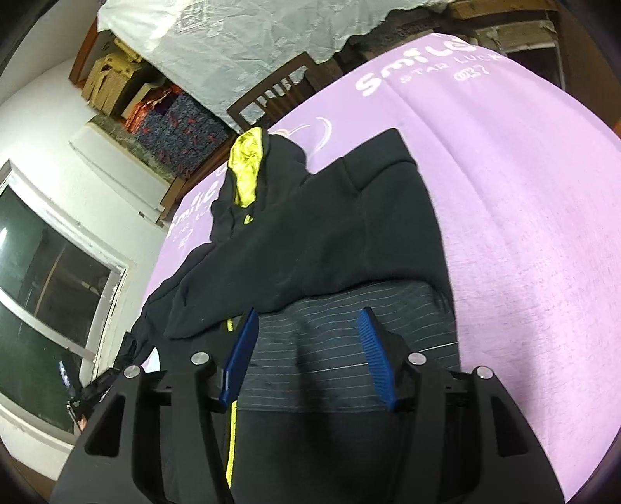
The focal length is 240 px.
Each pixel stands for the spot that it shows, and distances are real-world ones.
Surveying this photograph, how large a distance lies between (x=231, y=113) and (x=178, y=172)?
0.896 meters

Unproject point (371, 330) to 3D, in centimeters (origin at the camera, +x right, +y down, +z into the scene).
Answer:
(2.8, 3.3, 9.8)

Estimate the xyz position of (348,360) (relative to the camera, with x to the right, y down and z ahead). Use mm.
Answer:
(22, 59, 121)

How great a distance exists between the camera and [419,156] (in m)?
0.192

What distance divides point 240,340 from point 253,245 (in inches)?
6.12

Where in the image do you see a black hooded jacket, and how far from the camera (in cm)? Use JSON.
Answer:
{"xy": [330, 232], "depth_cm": 17.8}

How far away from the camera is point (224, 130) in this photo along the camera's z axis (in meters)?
1.143

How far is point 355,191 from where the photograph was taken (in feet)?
0.625

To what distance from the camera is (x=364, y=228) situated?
6.50 inches

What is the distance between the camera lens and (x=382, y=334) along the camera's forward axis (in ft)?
0.302

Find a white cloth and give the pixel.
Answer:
(252, 35)

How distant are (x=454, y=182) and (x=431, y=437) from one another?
6.89 inches

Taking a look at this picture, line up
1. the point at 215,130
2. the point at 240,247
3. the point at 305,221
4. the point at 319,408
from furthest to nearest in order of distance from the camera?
the point at 215,130 > the point at 240,247 > the point at 305,221 > the point at 319,408

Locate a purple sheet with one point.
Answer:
(523, 232)

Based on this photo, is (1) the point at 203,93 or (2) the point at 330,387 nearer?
(2) the point at 330,387

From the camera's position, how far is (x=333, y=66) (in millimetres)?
804

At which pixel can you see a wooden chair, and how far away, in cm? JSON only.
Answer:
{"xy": [271, 97], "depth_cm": 75.3}

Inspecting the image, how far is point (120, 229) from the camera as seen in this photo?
40.84 inches

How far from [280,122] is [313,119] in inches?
4.65

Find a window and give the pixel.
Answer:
[42, 302]

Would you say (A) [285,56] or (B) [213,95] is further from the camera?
(B) [213,95]

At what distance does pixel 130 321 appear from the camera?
3.180 ft
